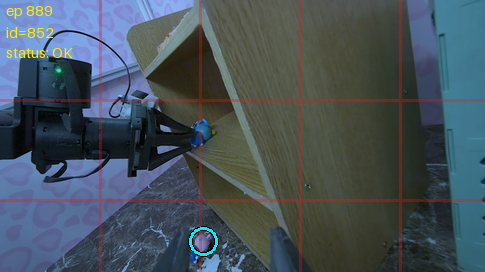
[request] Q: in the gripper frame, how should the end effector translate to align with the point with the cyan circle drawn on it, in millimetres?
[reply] 49 millimeters to the left, 262 millimeters down
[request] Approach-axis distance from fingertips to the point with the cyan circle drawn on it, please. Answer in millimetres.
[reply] 182 millimeters
